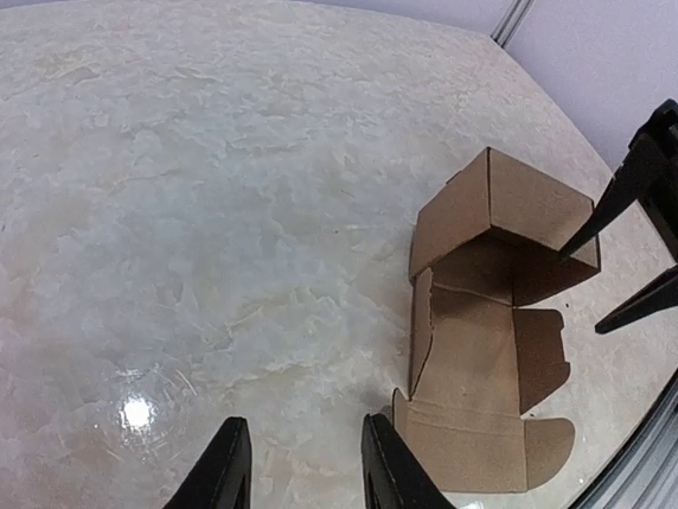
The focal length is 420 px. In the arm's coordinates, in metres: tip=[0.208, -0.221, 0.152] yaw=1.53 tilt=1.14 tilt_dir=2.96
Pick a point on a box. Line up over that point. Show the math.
Box: pixel (488, 331)
Where the gripper would land: (229, 472)
Offset right in the picture ≈ 0.202 m
Offset up in the picture ≈ 0.103 m
Picture right, in the arm's axes = (cos(yaw), sin(yaw)) = (cos(1.53), sin(1.53)) = (0.041, 0.999)
Picture up, in the arm's axes = (-sin(yaw), cos(yaw)) = (-0.999, 0.041)
Move = offset right × picture right + offset up × picture up = 0.202 × (0.041, 0.999) + 0.103 × (-0.999, 0.041) = (-0.095, 0.206) m
Target = tip + move = (0.208, -0.221) + (-0.095, 0.206) = (0.113, -0.015) m
Distance to move = √((-0.095)² + 0.206²) = 0.227 m
Lined up before the move (within 0.02 m)? 0.227 ≥ 0.02, so no
